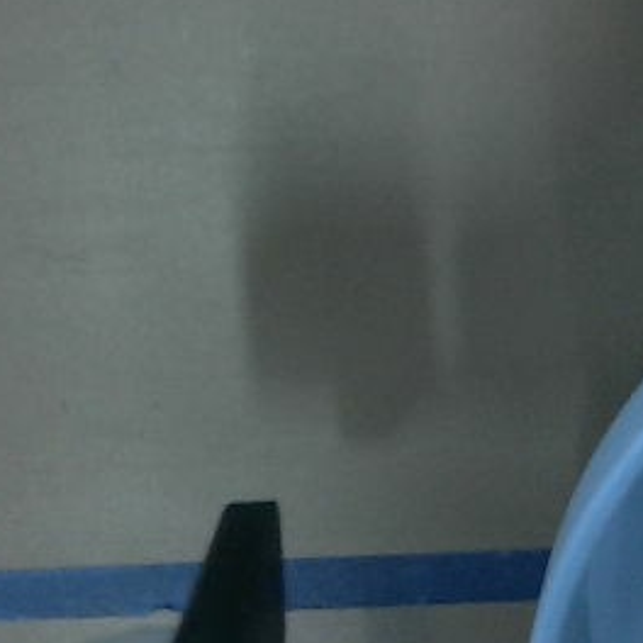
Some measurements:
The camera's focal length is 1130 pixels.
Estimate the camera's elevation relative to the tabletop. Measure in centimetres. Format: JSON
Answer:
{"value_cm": 18.7}
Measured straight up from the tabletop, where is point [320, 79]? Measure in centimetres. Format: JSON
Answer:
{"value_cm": 0.0}
